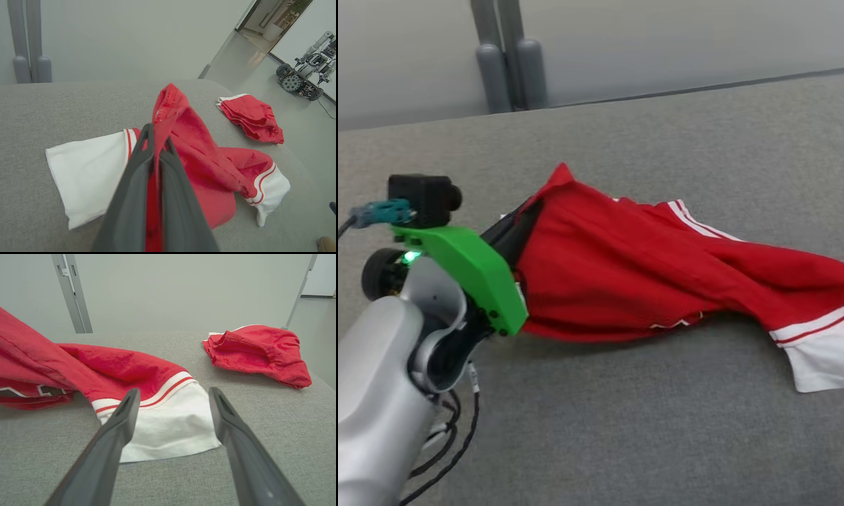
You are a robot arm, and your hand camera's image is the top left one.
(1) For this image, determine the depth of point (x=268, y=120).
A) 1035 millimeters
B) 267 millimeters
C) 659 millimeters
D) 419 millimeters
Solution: D) 419 millimeters
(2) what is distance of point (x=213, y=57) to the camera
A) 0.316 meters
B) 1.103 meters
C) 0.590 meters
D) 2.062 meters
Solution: B) 1.103 meters
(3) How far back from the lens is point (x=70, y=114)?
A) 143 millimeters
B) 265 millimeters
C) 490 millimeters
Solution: B) 265 millimeters
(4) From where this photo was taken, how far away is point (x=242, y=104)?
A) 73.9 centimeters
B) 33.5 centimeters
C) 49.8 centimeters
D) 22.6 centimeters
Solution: C) 49.8 centimeters
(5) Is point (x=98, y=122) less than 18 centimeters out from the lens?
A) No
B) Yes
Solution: A) No
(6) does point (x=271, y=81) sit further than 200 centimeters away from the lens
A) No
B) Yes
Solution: B) Yes
